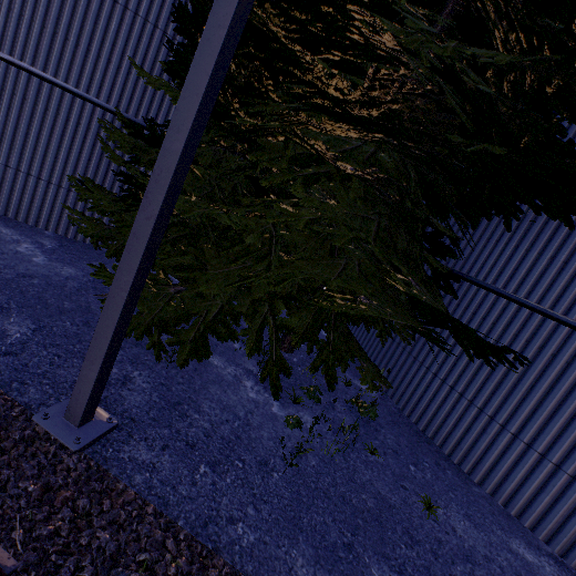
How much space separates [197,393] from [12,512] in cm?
239

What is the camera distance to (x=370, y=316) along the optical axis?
6.21 metres

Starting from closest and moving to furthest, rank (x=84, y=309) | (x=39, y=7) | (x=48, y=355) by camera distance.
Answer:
1. (x=48, y=355)
2. (x=84, y=309)
3. (x=39, y=7)

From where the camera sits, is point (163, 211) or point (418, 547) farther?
point (418, 547)

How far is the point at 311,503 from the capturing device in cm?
366

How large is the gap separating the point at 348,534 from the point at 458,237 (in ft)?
14.5

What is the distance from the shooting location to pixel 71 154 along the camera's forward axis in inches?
269

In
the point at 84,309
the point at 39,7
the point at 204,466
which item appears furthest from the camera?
the point at 39,7

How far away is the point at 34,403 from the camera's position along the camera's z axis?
10.2 feet

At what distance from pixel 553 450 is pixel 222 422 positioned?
4627 millimetres

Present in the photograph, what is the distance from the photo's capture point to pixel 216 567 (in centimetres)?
254

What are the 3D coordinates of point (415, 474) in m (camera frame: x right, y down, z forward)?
(1.78, 2.63, 5.13)

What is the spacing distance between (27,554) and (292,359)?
17.0 feet

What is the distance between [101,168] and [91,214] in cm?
99

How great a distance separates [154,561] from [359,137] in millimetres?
4446

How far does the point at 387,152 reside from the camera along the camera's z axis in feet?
17.3

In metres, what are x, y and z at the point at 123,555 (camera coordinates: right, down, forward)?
(-1.08, 1.75, 2.25)

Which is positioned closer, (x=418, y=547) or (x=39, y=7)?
(x=418, y=547)

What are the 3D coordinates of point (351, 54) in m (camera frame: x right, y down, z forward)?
(0.93, -3.49, 5.36)

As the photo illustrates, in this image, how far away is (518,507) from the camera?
5335mm

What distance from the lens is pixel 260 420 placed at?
4562mm

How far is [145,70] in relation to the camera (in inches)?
268
